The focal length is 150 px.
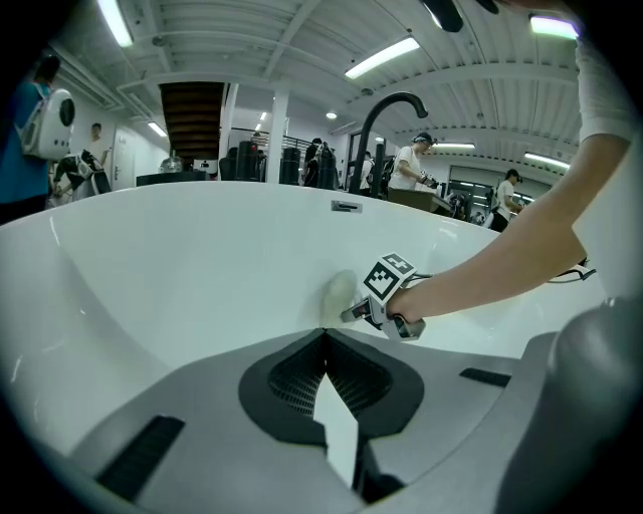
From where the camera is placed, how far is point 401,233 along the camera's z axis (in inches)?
22.97

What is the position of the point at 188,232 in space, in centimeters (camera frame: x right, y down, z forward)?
(-26.5, -4.5, 23.7)

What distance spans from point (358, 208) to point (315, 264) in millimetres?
211

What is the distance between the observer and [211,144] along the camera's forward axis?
8.926 ft

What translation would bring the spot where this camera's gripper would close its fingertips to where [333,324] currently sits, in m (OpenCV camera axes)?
(0.020, 0.159, 0.328)

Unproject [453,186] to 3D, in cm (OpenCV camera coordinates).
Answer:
(459.3, -245.4, 412.8)

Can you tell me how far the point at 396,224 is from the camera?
0.554m

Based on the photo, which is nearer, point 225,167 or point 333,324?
point 333,324

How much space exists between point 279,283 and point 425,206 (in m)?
1.367

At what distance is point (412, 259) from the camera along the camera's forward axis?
0.670 m

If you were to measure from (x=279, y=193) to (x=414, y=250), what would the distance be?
645mm

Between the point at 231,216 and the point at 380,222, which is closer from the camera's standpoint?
the point at 231,216

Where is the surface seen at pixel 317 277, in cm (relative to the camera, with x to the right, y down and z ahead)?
(-1.6, 6.2, 41.4)

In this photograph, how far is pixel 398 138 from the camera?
3638 mm

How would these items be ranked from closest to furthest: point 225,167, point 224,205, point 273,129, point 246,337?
point 224,205 < point 246,337 < point 225,167 < point 273,129

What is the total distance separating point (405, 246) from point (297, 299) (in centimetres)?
50.4

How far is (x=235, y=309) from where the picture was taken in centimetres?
31.4

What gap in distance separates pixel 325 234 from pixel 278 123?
2942 mm

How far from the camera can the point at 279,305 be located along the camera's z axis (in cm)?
37.2

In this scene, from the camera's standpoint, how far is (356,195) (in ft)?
1.394

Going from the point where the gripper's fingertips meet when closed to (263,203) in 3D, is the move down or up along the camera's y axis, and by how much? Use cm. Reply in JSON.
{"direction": "up", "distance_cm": 16.6}

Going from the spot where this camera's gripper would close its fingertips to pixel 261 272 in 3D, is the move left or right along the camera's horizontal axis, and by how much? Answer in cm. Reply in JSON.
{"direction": "left", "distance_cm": 15.1}

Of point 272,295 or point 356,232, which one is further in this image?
point 356,232

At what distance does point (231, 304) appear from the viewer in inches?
12.11

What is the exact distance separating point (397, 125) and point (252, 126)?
21.683 ft

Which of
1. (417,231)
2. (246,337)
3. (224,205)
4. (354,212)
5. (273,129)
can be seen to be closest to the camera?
(224,205)

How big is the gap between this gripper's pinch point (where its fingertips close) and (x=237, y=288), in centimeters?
28.4
